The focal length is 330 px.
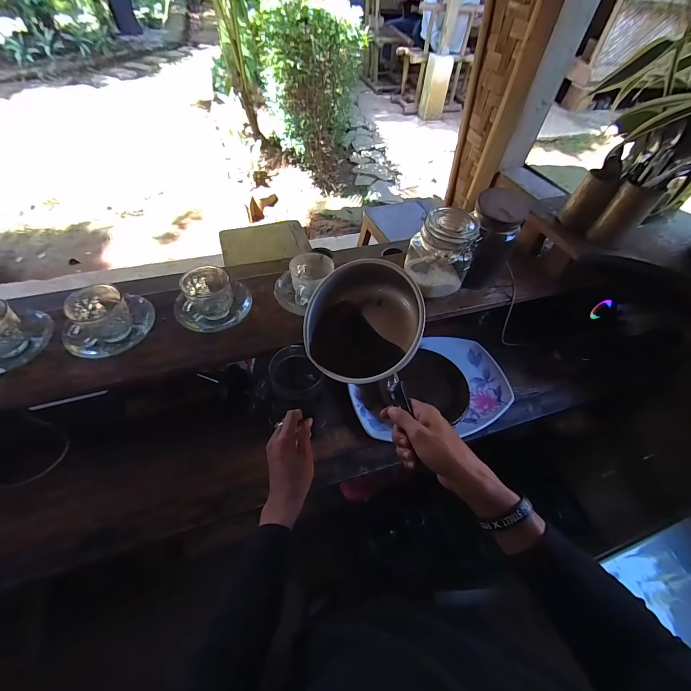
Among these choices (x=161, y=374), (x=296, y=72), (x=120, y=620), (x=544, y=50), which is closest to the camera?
(x=161, y=374)

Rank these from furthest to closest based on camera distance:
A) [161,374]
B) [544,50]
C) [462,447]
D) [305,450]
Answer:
[544,50]
[161,374]
[305,450]
[462,447]

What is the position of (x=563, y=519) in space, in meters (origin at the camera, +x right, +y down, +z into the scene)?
(0.780, 0.623, 1.175)

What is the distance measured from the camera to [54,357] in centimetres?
54.8

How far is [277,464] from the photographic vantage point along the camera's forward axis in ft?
1.523

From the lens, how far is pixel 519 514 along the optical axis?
0.331 m

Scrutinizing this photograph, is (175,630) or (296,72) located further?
(296,72)

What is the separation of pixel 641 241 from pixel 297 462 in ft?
2.776

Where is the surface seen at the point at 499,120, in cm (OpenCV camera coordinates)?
(52.1, -75.9, 110.8)

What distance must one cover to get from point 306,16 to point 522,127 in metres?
1.926

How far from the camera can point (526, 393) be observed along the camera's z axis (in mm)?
729

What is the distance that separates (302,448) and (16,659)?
130.6 cm

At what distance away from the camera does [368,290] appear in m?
0.565

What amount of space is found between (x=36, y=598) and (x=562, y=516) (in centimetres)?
176.0

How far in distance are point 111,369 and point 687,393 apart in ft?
4.013

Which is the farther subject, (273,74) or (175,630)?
(273,74)

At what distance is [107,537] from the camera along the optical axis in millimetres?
513

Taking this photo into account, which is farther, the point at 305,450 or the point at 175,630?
the point at 175,630

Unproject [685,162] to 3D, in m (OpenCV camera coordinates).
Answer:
(0.553, -0.298, 0.533)

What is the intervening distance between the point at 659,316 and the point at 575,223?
1.026ft

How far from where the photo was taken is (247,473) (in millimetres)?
594

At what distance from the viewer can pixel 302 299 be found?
24.49 inches

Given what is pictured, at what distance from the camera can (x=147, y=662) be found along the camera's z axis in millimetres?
1114
